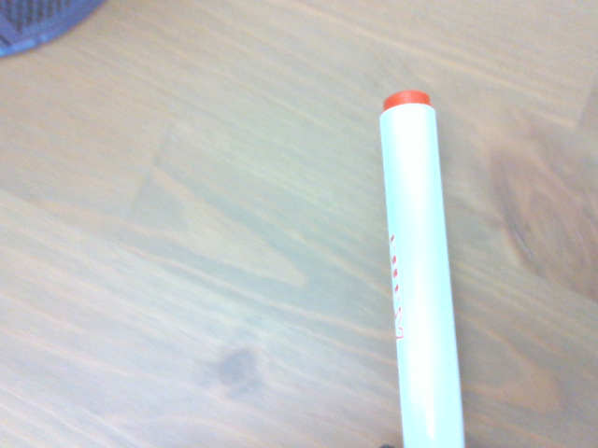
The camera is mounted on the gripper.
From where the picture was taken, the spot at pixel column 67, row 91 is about 18.5 cm away.
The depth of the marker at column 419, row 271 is 15.7 cm.
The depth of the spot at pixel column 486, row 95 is 18.3 cm.
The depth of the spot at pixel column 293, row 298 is 17.3 cm.
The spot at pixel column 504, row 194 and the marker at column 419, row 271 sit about 4.3 cm from each other.
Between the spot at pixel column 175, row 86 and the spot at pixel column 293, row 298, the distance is 7.9 cm.
